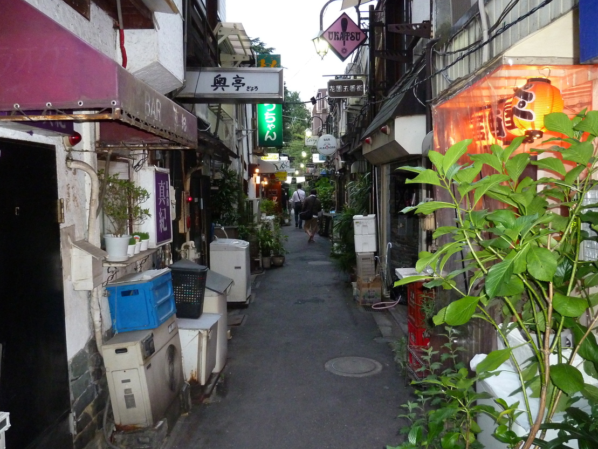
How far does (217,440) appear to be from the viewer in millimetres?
5130

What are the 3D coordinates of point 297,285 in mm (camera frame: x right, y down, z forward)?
(-30, 1693, 12872)

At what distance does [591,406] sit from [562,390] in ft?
1.44

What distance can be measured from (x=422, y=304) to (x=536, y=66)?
131 inches

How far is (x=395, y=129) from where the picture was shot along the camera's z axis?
28.0 ft

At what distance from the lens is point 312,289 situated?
1234cm

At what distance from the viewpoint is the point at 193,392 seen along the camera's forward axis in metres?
6.16

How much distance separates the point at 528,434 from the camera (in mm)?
2581

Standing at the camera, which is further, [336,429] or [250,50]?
[250,50]

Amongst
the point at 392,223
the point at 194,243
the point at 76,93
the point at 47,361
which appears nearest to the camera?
the point at 76,93

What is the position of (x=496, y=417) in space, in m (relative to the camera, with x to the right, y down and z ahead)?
(1.04, 1.02, 2.42)

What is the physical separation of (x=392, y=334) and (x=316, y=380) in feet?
8.08

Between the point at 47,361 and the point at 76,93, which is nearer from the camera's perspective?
the point at 76,93

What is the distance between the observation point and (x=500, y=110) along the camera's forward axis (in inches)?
149

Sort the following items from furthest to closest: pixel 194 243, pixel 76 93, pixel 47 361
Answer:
pixel 194 243
pixel 47 361
pixel 76 93

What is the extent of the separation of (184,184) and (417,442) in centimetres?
742

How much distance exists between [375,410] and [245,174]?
48.1ft

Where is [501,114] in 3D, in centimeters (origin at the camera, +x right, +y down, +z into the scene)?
(166, -91, 376)

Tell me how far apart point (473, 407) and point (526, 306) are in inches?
25.3

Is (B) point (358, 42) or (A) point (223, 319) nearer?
(A) point (223, 319)

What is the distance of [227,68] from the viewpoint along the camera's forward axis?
7.12 metres

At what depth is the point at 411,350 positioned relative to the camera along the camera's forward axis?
242 inches

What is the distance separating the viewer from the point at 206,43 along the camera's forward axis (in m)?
9.75
